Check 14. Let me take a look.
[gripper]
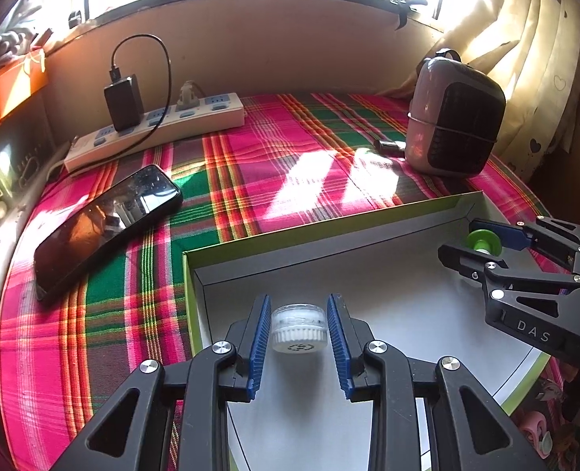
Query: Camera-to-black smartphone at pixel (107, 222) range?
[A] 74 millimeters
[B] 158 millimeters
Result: B
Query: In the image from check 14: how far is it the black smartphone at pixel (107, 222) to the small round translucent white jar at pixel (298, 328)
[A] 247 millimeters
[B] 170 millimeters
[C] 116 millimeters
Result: B
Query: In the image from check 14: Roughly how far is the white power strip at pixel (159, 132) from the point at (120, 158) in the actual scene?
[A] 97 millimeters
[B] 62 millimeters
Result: B
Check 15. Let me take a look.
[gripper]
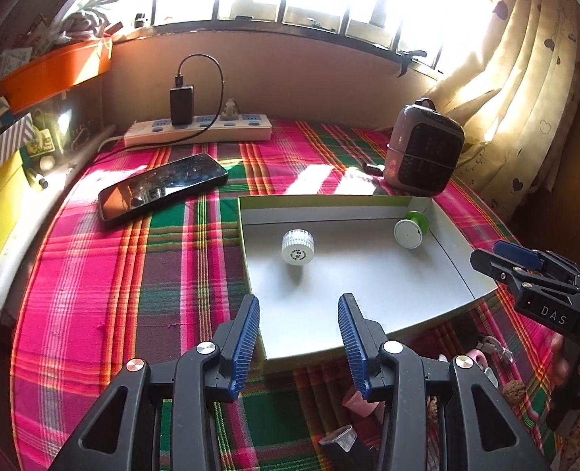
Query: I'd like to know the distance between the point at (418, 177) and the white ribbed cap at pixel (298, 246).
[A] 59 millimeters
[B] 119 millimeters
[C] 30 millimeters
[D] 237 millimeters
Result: D
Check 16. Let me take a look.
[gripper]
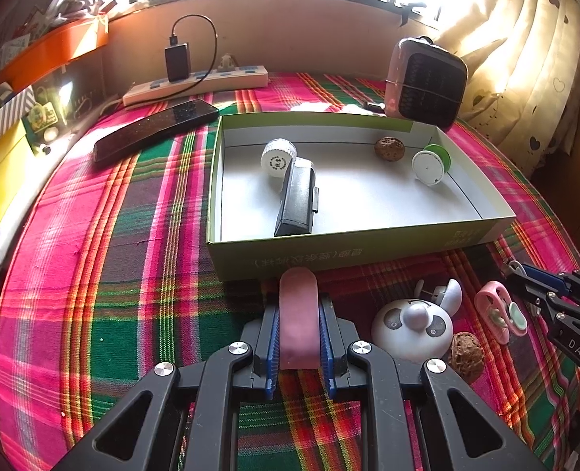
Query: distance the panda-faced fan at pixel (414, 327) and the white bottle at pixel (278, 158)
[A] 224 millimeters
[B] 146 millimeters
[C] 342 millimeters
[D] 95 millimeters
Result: B
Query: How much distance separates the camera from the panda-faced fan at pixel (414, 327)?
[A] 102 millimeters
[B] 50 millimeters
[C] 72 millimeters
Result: A
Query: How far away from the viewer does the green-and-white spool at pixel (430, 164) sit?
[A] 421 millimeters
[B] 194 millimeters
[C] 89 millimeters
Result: B
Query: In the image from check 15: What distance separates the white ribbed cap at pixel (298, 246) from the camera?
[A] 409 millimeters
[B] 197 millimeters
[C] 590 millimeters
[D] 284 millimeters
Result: B
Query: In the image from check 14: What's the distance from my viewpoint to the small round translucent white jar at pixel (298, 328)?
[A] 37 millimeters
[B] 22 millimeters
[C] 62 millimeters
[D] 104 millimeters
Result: D
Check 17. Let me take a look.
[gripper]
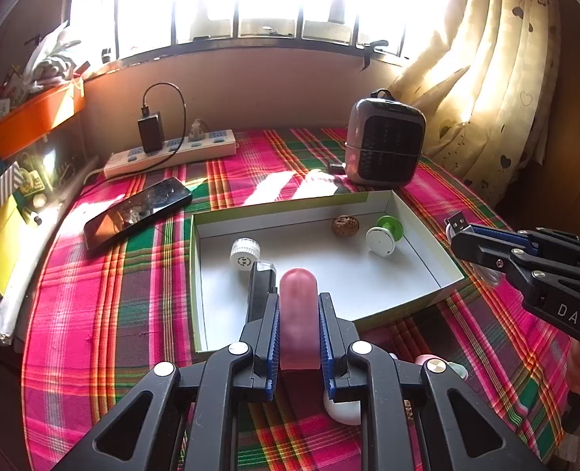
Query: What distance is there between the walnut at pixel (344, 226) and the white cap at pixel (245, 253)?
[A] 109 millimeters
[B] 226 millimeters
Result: A
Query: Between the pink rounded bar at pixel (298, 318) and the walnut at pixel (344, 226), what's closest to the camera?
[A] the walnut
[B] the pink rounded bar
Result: B
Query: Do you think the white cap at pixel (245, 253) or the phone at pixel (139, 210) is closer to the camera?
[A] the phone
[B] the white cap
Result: B
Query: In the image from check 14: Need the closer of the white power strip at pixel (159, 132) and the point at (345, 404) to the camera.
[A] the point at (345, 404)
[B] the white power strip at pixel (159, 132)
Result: A
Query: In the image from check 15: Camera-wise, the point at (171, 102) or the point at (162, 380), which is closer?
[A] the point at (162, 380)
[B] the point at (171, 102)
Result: A
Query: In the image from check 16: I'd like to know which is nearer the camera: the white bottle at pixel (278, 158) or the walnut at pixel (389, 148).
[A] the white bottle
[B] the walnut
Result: A
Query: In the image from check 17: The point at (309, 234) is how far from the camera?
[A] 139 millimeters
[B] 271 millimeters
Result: B
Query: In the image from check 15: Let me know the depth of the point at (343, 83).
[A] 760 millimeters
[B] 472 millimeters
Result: B
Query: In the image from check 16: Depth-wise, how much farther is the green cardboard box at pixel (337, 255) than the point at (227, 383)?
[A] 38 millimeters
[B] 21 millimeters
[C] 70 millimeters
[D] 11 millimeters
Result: C
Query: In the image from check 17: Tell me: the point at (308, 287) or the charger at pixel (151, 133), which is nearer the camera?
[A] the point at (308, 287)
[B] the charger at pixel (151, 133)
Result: A
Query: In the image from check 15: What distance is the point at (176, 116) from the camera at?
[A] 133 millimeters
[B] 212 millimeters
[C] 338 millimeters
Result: C
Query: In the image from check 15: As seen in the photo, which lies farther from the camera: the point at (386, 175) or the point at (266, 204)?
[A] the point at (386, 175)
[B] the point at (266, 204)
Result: A
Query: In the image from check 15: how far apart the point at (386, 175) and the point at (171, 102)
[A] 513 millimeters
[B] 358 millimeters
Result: B
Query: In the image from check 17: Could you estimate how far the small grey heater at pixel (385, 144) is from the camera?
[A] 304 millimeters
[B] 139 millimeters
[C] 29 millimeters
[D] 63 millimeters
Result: A
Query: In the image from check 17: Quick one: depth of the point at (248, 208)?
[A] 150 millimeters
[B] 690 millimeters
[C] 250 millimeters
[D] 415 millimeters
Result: C
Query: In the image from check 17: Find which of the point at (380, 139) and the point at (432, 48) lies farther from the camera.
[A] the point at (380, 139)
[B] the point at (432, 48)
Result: B
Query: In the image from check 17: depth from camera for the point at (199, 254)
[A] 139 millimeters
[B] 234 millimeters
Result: B
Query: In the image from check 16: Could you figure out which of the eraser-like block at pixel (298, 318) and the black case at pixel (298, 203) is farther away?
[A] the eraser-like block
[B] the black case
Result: B
